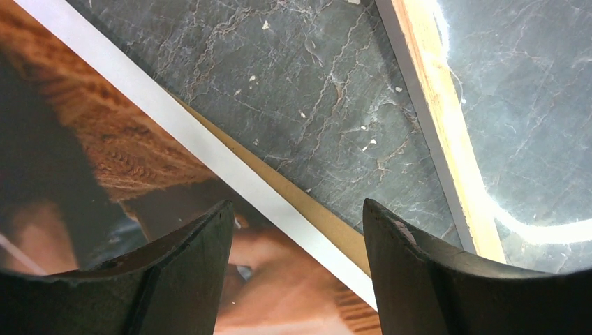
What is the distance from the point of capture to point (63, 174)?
0.541 ft

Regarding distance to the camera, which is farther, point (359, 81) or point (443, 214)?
point (443, 214)

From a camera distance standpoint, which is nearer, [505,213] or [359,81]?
[359,81]

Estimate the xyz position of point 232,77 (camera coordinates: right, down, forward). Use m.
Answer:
(-0.035, -0.047, 0.156)

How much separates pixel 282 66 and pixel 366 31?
0.152 ft

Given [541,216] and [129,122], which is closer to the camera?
[129,122]

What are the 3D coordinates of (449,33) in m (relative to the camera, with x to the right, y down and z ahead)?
(0.077, -0.070, 0.154)

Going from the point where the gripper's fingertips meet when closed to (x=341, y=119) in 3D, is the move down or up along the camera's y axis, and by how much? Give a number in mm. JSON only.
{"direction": "up", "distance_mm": 46}

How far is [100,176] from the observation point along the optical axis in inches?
6.55

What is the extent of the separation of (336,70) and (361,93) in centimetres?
1.8

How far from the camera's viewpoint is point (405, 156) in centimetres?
17.7

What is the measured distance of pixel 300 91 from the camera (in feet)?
0.526

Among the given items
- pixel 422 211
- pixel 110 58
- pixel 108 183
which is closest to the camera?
pixel 110 58

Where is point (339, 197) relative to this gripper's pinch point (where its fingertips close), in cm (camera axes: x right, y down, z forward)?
(2.6, -0.1, 3.5)

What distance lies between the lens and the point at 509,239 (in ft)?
0.666

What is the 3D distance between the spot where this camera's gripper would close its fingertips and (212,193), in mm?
55

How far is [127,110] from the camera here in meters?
0.153

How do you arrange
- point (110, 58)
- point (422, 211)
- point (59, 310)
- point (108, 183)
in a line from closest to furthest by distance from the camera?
point (59, 310), point (110, 58), point (108, 183), point (422, 211)

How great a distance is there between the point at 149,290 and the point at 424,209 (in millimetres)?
168

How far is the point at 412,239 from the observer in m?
0.093

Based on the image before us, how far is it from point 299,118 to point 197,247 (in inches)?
3.66

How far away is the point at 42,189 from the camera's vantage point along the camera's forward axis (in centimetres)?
16.7

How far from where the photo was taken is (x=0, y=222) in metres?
0.174

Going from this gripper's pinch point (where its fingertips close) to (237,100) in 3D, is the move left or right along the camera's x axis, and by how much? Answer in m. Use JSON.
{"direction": "left", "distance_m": 0.032}

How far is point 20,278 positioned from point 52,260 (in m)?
0.192

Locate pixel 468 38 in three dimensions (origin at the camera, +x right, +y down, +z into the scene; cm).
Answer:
(8.7, -6.8, 15.5)

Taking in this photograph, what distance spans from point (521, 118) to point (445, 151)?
6.0 centimetres
